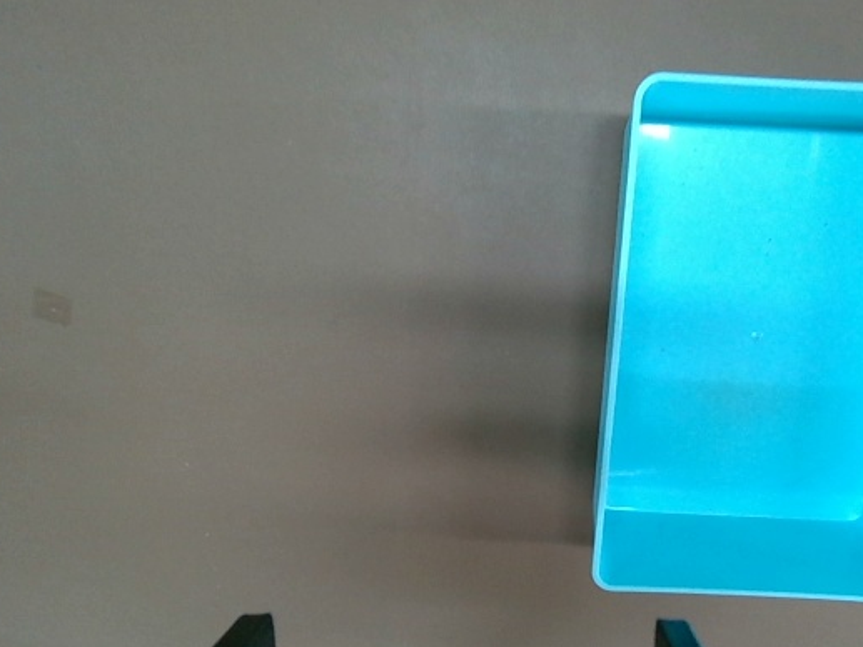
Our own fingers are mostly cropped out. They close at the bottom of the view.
1. The blue box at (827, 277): left or right of the hand?
Should be right.
2. Based on the hand-eye camera, up or down to aim at the blue box?
Nudge it up.
3. What's the forward offset of the blue box from the fingertips along the tool axis?
Roughly 318 millimeters ahead of the tips.
